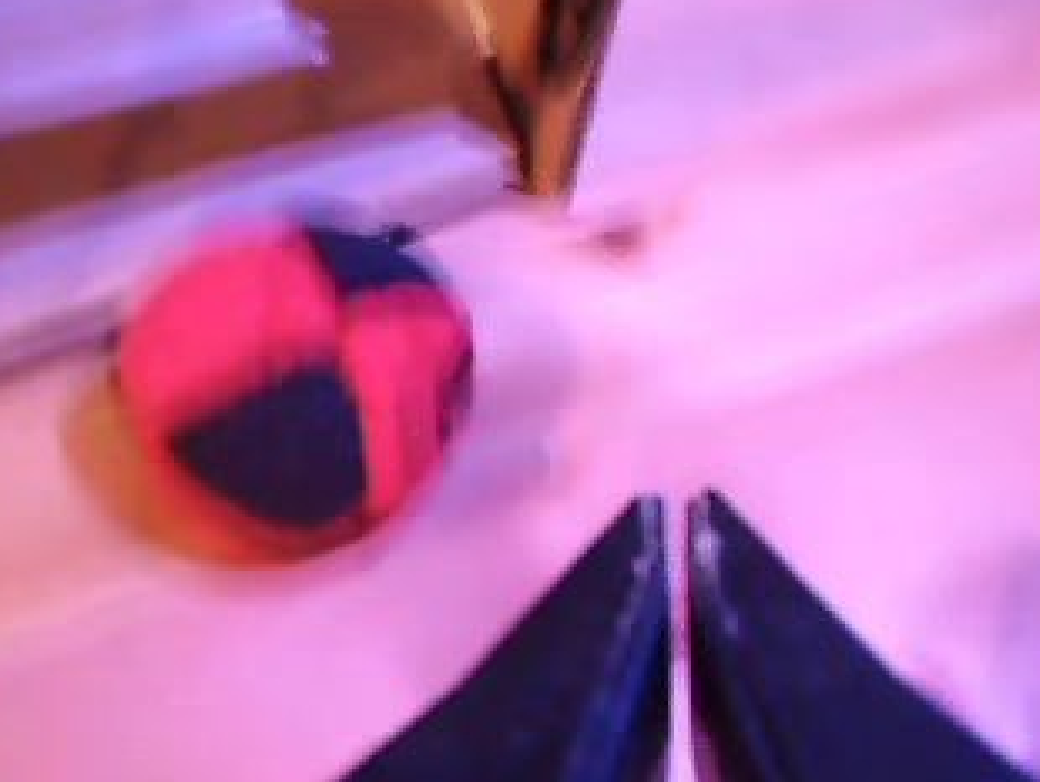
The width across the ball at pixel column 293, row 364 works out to 5.5 centimeters.
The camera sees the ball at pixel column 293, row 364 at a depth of 23.9 centimeters.
